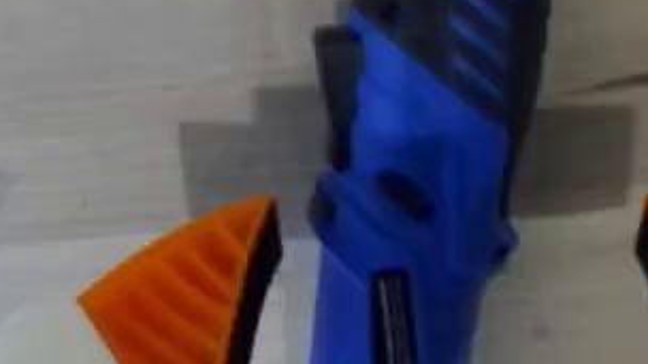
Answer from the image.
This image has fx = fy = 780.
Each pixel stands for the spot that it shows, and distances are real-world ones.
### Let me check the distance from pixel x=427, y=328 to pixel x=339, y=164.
4.8 centimetres

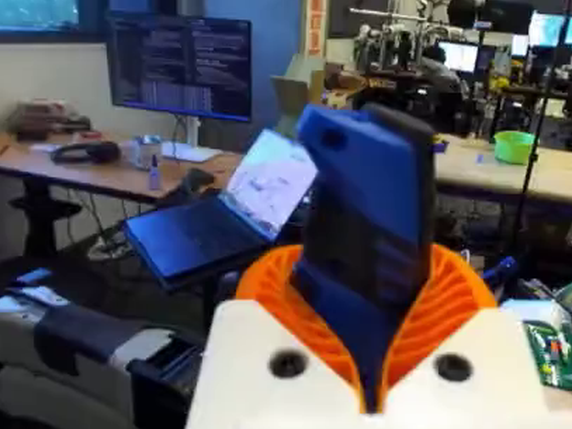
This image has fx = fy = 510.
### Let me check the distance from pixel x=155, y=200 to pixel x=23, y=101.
117.7 centimetres

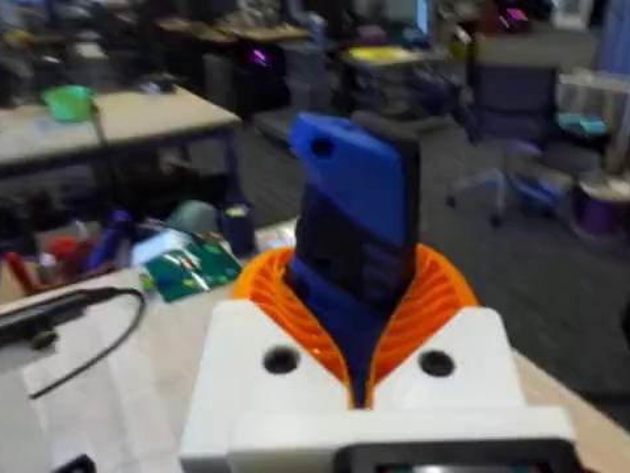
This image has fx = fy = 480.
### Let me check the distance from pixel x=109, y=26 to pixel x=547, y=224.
571.5 centimetres

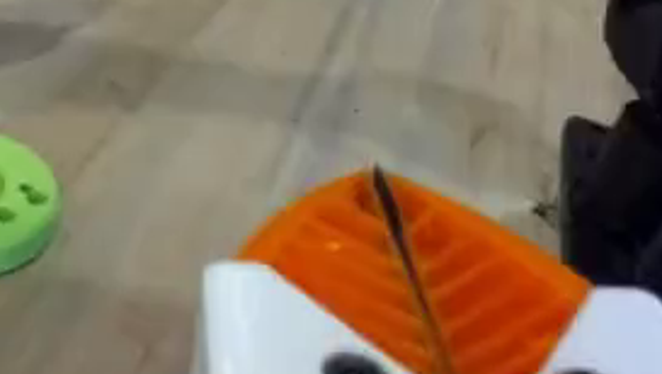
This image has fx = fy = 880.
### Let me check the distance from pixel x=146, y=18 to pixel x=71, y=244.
24.2 centimetres

